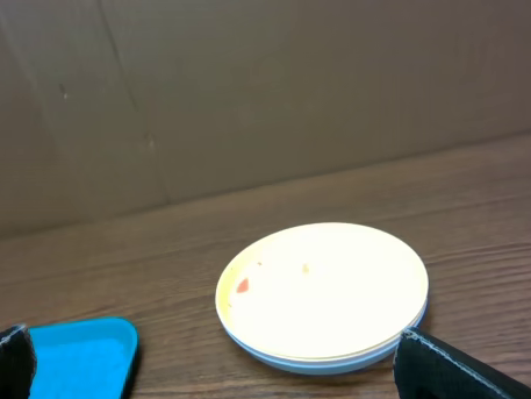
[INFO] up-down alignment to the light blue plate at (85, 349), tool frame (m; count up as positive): -0.213
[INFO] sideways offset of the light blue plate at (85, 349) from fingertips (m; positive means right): -0.128
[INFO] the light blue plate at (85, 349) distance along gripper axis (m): 0.210
